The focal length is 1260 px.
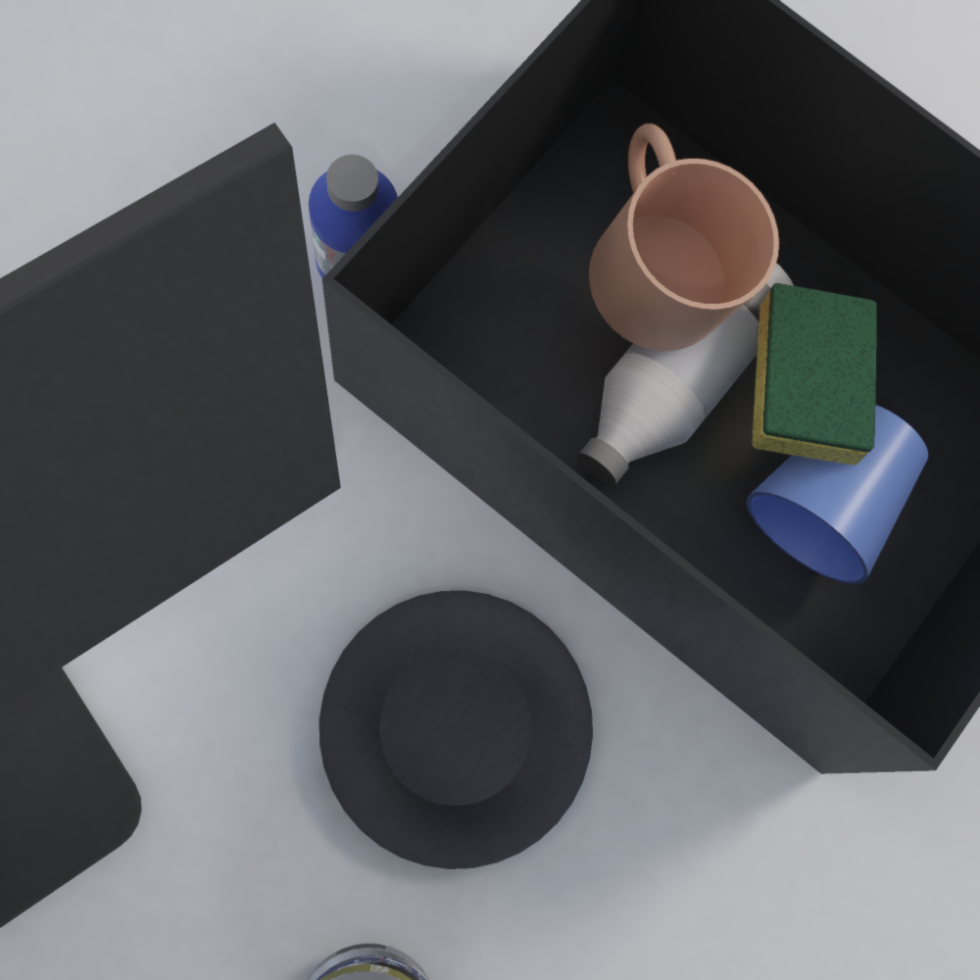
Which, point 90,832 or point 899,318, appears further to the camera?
point 899,318

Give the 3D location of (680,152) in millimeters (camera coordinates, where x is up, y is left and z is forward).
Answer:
(236, -133, 881)

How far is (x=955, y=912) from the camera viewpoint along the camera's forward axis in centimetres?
78.0

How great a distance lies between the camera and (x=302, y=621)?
78.8cm

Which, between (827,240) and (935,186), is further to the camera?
(827,240)

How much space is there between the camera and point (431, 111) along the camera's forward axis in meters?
0.876

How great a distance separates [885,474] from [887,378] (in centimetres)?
12.3

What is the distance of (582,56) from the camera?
2.558 feet

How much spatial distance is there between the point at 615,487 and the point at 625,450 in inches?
1.81

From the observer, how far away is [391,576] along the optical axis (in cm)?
79.9

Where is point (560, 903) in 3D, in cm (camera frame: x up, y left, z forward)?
(-25.0, -4.2, 76.2)

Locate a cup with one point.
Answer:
[841,503]

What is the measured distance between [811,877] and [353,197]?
0.497 metres

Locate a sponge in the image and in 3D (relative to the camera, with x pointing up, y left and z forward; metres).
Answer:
(815, 374), at (0.068, -0.192, 0.743)

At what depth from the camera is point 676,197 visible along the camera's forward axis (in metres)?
0.759

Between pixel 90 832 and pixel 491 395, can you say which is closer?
pixel 90 832

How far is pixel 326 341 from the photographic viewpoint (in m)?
0.831

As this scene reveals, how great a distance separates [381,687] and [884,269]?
437 millimetres

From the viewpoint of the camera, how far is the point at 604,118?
88.2 centimetres
